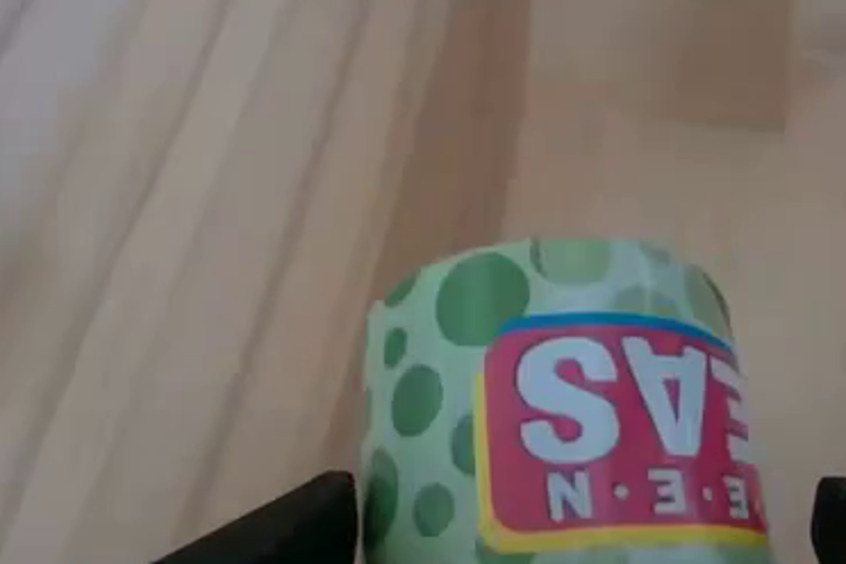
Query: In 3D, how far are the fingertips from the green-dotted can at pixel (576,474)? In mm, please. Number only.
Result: 24
